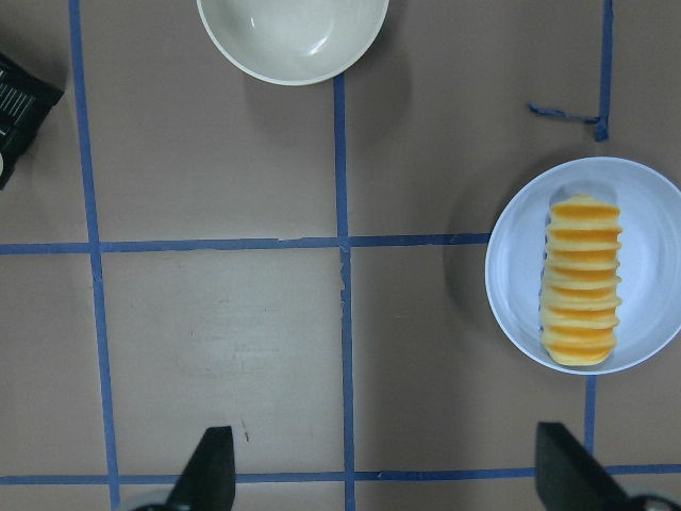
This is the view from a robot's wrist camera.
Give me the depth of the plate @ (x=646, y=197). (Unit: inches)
17.9 in
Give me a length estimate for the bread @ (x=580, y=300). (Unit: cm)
15.3 cm
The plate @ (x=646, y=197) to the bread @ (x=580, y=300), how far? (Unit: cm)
12.1 cm
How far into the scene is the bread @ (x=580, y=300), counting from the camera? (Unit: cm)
43.0 cm
